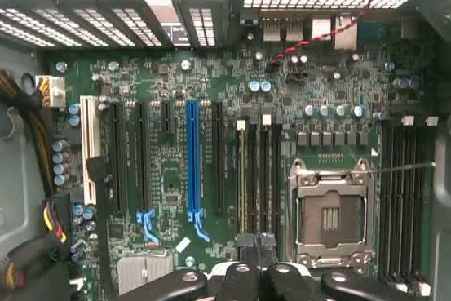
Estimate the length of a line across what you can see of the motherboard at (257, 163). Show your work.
Real size: about 31.7 cm
Edges: (55, 182), (430, 147)
Size in pixels = sqrt((430 - 55)^2 + (182 - 147)^2) = 377 px
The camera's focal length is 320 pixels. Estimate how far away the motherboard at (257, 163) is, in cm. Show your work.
Distance = focal length * real size / size in pixels = 320 * 31.7 / 377 = 26.9 cm
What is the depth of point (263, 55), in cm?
26.6
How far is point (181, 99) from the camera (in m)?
0.267
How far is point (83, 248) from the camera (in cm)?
27.1
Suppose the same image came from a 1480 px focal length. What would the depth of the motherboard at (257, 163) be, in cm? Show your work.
Distance = focal length * real size / size in pixels = 1480 * 31.7 / 377 = 124.4 cm
